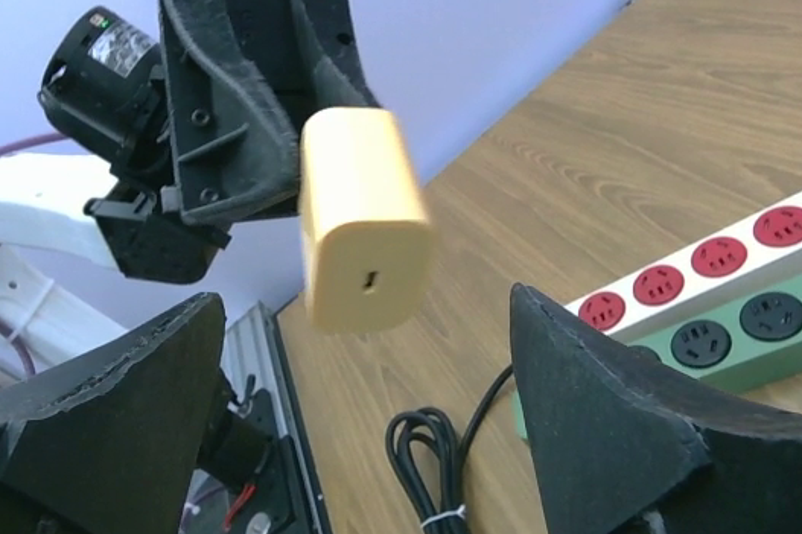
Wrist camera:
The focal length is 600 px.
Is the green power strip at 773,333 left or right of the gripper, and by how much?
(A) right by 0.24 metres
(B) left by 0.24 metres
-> A
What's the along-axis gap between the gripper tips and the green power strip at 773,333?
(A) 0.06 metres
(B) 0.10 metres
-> B
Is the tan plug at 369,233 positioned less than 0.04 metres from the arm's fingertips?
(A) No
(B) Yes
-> B
